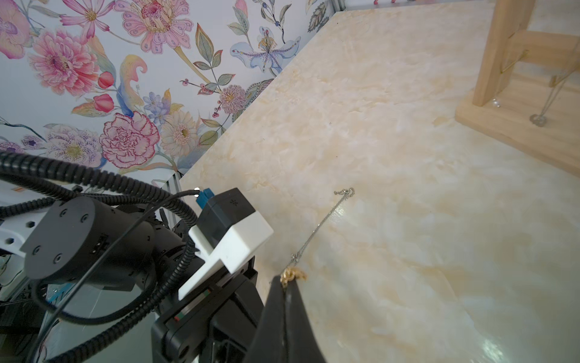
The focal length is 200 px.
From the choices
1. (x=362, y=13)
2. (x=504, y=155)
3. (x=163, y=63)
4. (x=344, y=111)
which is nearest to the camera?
(x=504, y=155)

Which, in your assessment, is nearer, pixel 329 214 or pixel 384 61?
pixel 329 214

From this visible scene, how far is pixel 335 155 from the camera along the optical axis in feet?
1.22

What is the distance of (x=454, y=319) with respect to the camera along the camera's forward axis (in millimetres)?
199

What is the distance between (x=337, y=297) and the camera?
10.18 inches

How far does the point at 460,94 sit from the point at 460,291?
0.26 m

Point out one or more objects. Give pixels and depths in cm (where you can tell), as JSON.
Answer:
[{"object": "clasp", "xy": [345, 191], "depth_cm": 32.7}, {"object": "necklace", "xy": [293, 274]}]

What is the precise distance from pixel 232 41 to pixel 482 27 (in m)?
0.56

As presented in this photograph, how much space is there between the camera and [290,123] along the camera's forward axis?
1.593ft

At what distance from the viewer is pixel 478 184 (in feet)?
0.80

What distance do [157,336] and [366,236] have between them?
0.804ft

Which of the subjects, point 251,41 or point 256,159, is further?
point 251,41

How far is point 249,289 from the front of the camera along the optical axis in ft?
0.56

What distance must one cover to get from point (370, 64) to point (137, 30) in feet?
1.77

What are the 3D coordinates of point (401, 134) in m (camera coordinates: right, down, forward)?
(0.191, -0.060, 0.326)

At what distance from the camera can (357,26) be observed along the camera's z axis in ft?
1.79

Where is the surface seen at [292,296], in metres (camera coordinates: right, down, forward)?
(0.004, 0.046, 0.081)

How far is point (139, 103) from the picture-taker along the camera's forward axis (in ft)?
1.76
